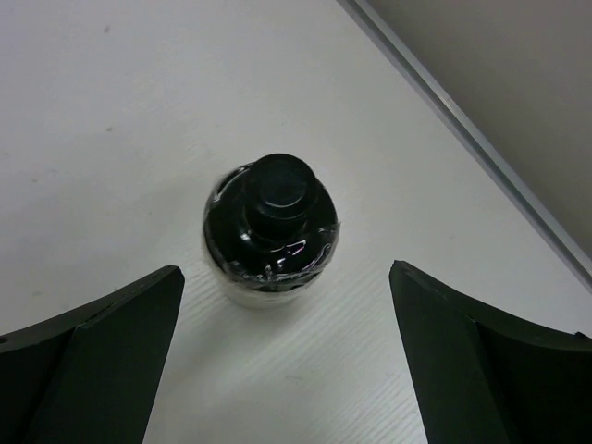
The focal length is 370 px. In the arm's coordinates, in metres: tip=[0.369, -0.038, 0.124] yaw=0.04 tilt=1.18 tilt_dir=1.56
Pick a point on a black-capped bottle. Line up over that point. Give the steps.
Black-capped bottle: at (277, 199)
Going straight down, the gripper lands at: (285, 272)
Gap right in the picture ≈ -0.005 m
Gap up in the picture ≈ 0.018 m
Picture right, in the arm's axes = (cos(yaw), sin(yaw)) = (cos(0.04), sin(0.04)) = (0.999, 0.040)
Picture up, in the arm's axes = (-sin(yaw), cos(yaw)) = (-0.040, 0.999)
Move = gap right × picture right + gap up × picture up = -0.005 × (0.999, 0.040) + 0.018 × (-0.040, 0.999) = (-0.006, 0.018) m
Goal = tip + move = (0.369, -0.038) + (-0.006, 0.018) = (0.363, -0.020) m
Distance to move = √((-0.006)² + 0.018²) = 0.019 m
Lined up before the move (within 0.02 m)? 0.019 < 0.02, so yes
